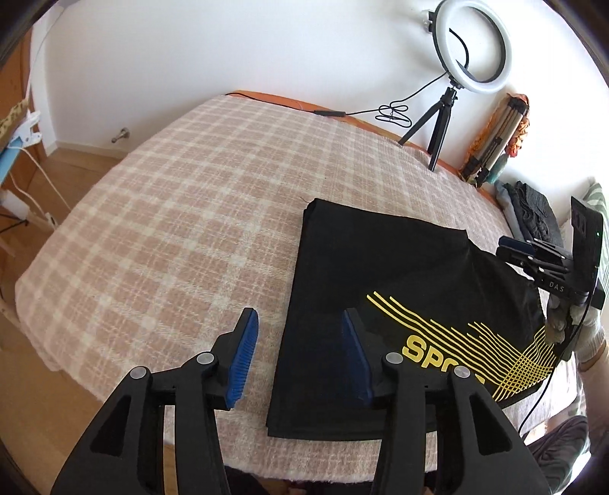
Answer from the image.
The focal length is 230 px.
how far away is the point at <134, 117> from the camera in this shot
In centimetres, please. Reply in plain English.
Measured from the camera, the point at <134, 117> is 56.9 cm away.

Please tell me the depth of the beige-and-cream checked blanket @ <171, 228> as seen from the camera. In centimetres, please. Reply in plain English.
The photo places the beige-and-cream checked blanket @ <171, 228> at a depth of 19.8 cm.

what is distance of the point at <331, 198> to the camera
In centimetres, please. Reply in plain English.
From the look of it, the point at <331, 198> is 27.0 cm from the camera.

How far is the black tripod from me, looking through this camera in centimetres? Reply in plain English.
The distance between the lens and the black tripod is 38.1 cm.

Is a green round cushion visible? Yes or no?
no

